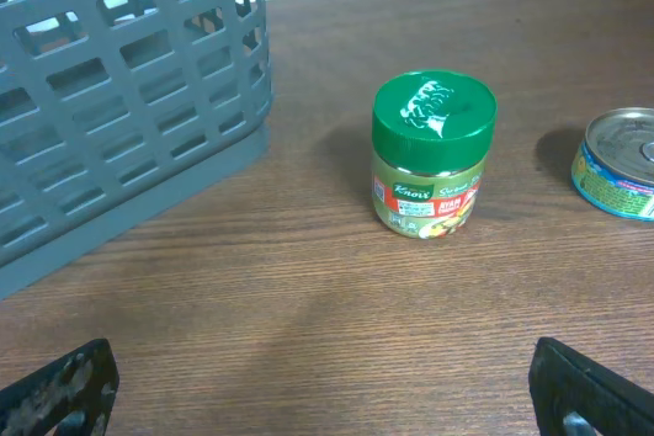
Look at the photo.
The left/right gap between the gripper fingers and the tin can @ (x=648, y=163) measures 199 mm to the right.
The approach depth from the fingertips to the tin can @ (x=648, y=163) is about 166 mm.
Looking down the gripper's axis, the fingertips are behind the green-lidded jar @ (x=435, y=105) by 151 mm.
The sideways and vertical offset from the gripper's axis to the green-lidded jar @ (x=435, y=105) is 58 mm to the right and 34 mm up.
